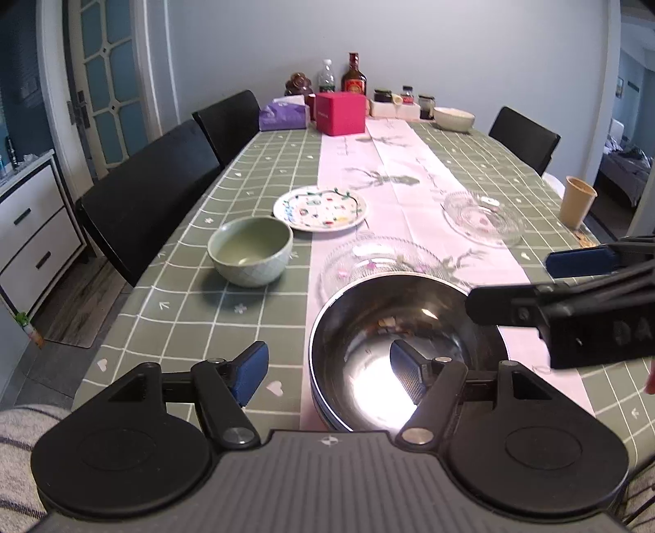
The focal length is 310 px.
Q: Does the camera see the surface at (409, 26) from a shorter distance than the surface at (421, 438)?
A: no
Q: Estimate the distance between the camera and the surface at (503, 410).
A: Estimated at 0.062 meters.
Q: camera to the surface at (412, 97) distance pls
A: 1.004 meters from the camera.
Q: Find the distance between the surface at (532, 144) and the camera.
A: The camera is 0.711 meters from the surface at (532, 144).
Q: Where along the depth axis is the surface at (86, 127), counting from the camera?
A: Roughly 1.256 meters.
